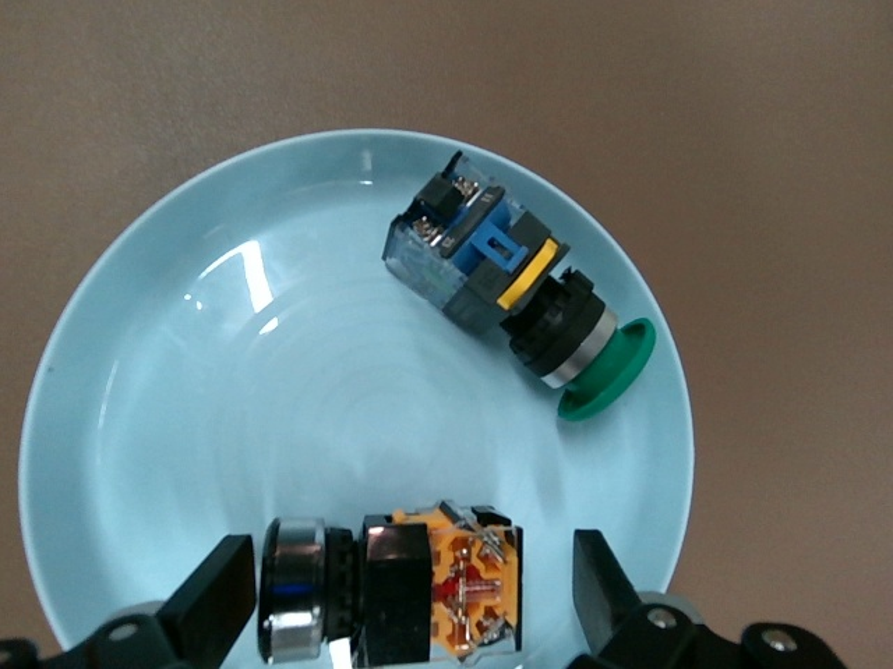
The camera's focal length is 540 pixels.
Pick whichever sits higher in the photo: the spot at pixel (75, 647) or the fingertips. The fingertips.
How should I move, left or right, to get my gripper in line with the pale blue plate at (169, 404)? Left.
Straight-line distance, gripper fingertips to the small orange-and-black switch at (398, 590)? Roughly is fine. About 3 centimeters.
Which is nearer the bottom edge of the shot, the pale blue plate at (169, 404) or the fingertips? The fingertips.
